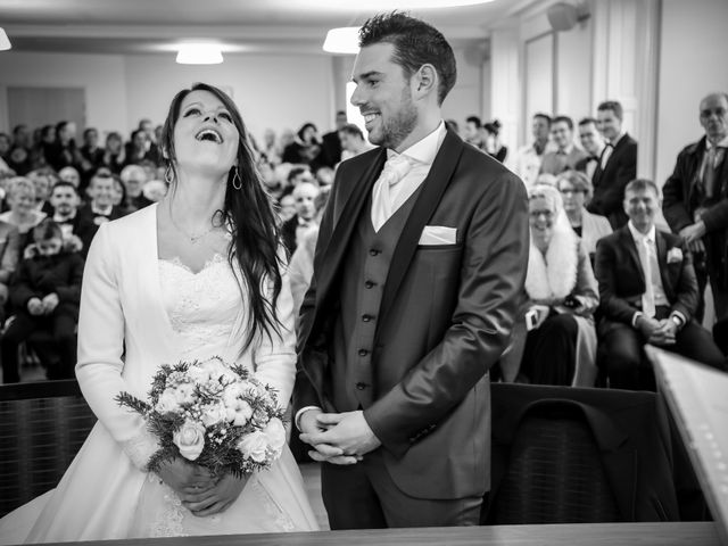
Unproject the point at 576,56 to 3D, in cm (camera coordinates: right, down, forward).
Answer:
(302, -308, 1254)

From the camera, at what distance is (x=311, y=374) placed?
2139 mm

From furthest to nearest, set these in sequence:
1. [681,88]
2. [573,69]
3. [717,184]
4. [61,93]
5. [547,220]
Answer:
1. [61,93]
2. [573,69]
3. [681,88]
4. [717,184]
5. [547,220]

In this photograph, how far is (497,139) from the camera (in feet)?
46.6

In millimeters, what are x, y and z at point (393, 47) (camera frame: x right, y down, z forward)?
(67, -524, 2047)

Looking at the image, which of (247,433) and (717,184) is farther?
(717,184)

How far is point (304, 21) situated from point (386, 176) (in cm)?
1345

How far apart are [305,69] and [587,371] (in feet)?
64.0

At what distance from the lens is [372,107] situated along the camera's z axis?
2.05 metres

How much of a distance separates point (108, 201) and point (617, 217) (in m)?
4.19

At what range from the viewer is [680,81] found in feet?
29.4

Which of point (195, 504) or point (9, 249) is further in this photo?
point (9, 249)

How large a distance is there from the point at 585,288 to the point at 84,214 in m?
4.17

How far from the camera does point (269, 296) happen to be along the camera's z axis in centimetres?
229

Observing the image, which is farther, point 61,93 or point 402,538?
point 61,93

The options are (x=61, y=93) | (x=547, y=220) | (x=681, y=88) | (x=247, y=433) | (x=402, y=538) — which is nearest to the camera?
(x=402, y=538)

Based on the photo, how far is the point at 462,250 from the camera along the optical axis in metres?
1.99

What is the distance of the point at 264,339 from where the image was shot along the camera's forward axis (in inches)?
89.5

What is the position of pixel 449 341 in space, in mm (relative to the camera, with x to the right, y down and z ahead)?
(187, 150, 1926)

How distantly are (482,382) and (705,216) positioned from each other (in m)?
4.13

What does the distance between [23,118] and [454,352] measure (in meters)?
21.6

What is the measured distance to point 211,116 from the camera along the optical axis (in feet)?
7.45

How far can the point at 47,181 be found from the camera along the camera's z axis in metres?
9.05
